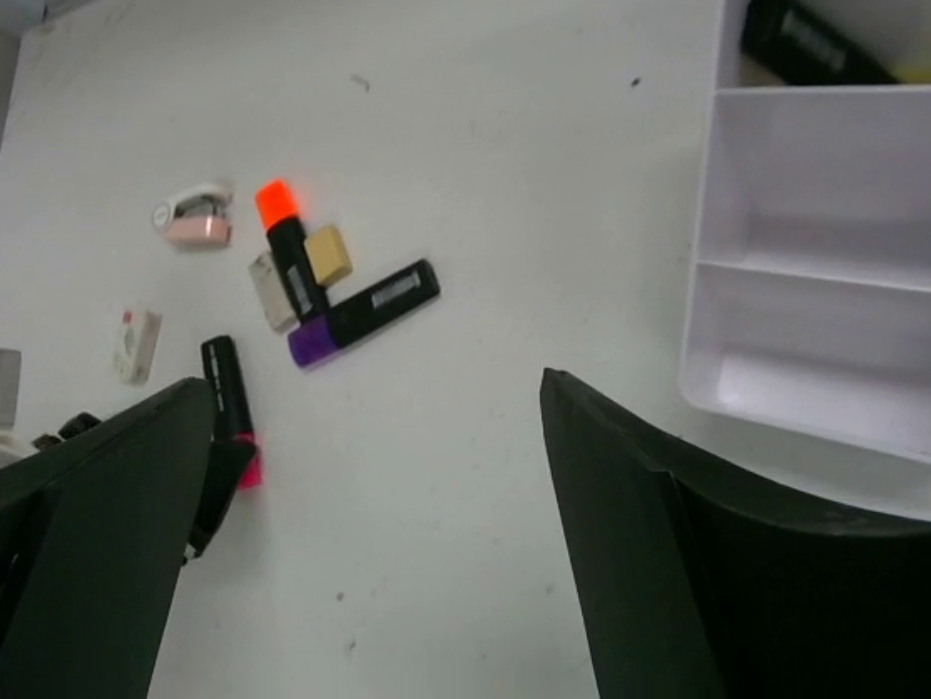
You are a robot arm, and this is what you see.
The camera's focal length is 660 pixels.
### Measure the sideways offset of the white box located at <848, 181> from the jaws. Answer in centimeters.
right 17.2 cm

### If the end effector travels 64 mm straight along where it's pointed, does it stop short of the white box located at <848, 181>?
yes

